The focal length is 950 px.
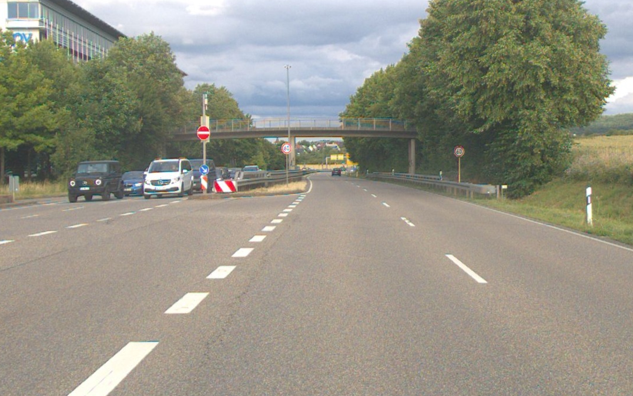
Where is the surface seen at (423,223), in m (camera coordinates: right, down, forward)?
(2.89, 0.66, 25.50)

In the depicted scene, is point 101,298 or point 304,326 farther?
point 101,298

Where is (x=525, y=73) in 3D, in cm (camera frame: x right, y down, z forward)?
(1013, -575, 4542)

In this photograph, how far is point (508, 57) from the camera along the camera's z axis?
151ft

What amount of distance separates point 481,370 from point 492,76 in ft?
130

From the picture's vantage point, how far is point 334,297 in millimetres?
11131

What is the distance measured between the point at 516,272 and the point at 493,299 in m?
2.96

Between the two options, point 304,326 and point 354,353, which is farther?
point 304,326

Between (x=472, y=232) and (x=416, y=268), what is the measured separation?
7.84m

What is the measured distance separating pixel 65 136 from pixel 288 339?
70245 millimetres

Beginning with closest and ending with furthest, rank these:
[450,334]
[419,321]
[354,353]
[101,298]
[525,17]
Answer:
[354,353]
[450,334]
[419,321]
[101,298]
[525,17]

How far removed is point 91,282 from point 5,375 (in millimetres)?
5631

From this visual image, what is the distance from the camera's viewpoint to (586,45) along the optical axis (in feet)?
156

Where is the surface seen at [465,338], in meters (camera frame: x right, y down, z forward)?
(1.34, 1.20, 8.52)

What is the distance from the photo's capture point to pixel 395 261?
50.7ft

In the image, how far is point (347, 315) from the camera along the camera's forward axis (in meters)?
9.67

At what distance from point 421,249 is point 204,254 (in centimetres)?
393

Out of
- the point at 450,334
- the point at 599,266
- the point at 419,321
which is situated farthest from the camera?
the point at 599,266

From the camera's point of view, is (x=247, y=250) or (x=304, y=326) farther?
(x=247, y=250)

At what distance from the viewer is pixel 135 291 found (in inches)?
462

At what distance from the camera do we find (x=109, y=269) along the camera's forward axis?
14.2 m

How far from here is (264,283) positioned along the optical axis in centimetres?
1235

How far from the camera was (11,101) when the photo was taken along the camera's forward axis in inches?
3057
